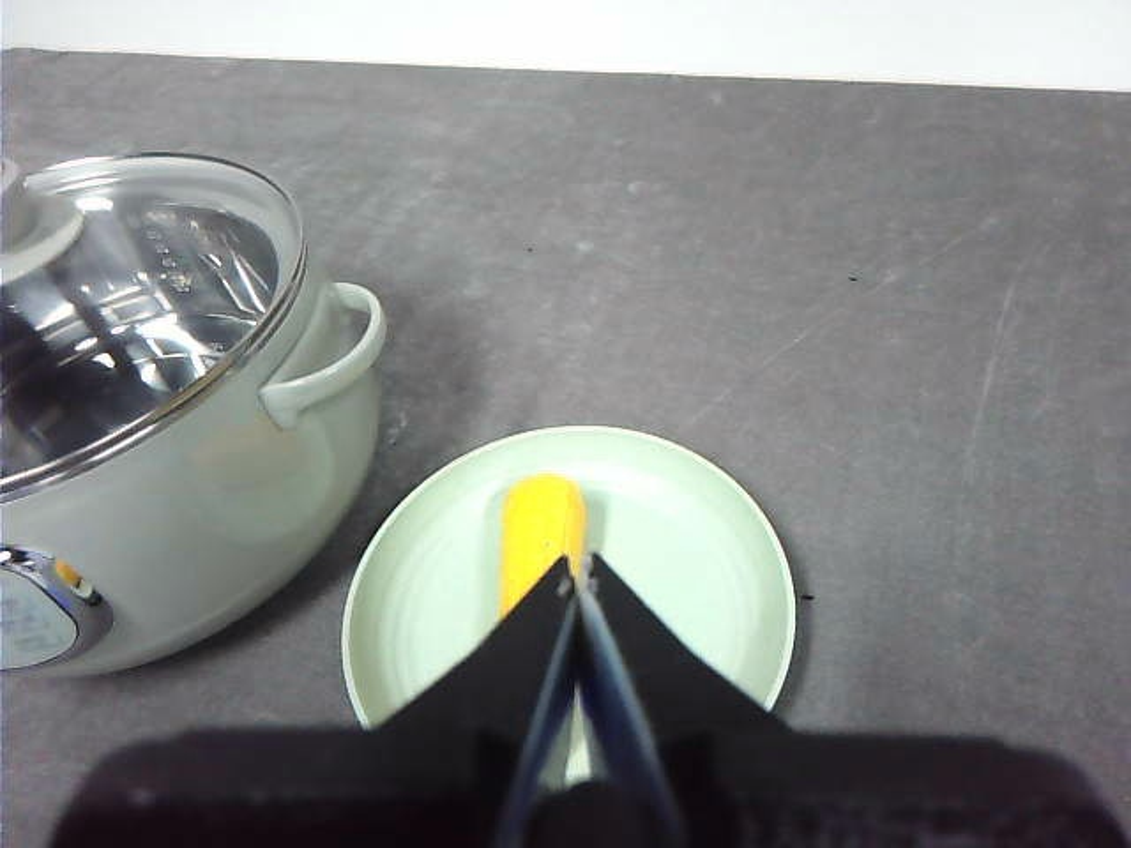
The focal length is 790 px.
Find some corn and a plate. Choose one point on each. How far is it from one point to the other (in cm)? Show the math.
Corn: at (539, 537), depth ~ 36.1 cm
Plate: at (709, 530), depth ~ 39.0 cm
Gap across the image ~ 8.2 cm
Depth gap = 39.0 - 36.1 = 2.9 cm
Straight-line distance = sqrt(gap across the image**2 + depth gap**2) = sqrt(8.2**2 + 2.9**2) = 8.7 cm
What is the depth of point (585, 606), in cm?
11.0
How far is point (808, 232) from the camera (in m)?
0.565
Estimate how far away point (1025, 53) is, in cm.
65.9
